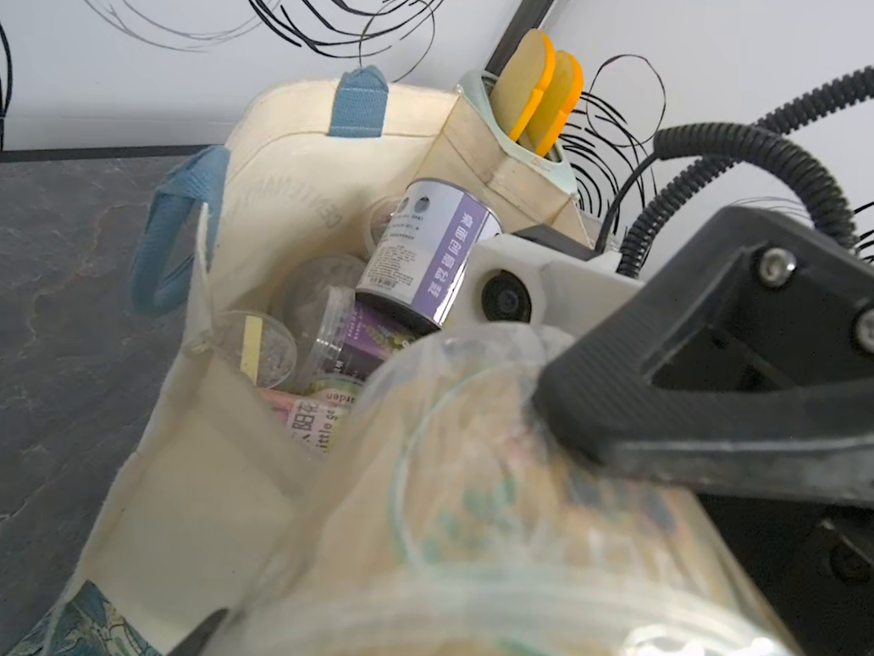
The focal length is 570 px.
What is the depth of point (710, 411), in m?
0.083
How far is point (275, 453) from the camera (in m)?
0.183
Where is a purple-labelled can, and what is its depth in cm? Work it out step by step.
Location: (441, 221)
Endpoints: (390, 316), (465, 191)
Apparent size = √((465 − 390)² + (316 − 191)²) = 146 px
Actual size ≈ 8.8 cm
Distance = focal length × actual size / apparent size = 570 × 8.8 / 146 = 34.4 cm
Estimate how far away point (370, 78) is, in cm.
35.2
